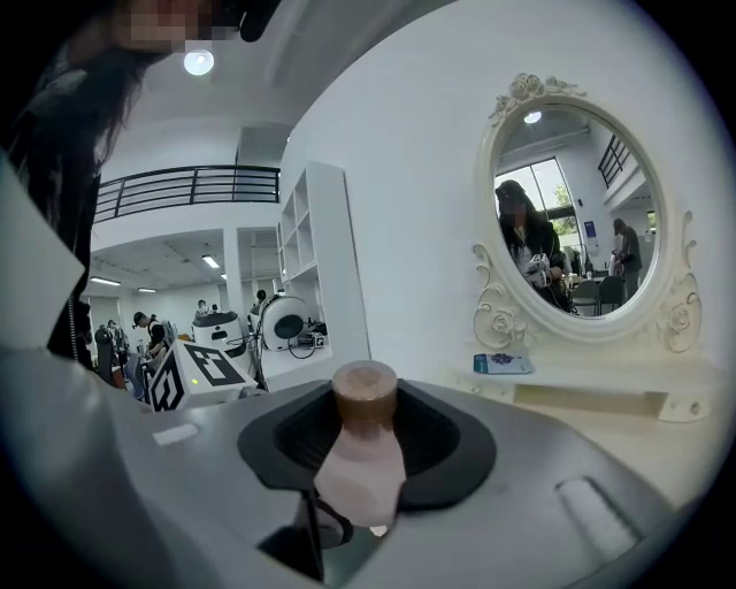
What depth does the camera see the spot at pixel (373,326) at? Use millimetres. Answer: 979
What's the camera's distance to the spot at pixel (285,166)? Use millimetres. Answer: 2348
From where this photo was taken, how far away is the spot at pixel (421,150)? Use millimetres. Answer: 533
